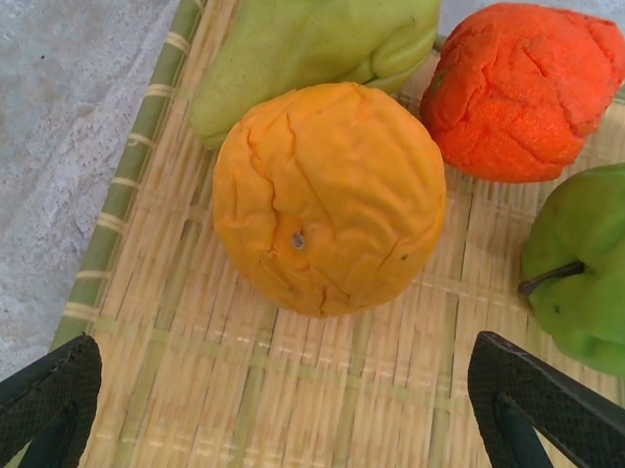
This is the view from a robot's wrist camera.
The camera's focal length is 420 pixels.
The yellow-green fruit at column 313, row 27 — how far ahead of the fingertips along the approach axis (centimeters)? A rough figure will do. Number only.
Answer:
6
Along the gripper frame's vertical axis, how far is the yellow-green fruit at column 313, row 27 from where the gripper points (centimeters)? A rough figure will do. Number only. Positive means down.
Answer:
-6
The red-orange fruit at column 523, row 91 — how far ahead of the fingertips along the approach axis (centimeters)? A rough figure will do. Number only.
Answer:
6
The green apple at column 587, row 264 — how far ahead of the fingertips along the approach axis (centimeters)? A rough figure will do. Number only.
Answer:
3
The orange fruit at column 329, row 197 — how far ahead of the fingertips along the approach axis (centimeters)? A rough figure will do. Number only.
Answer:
2
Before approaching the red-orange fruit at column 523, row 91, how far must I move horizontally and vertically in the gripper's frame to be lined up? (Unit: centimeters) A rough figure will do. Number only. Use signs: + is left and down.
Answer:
[-7, -5]
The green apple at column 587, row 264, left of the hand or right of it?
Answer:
right
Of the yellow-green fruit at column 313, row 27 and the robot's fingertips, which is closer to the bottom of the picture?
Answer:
the robot's fingertips
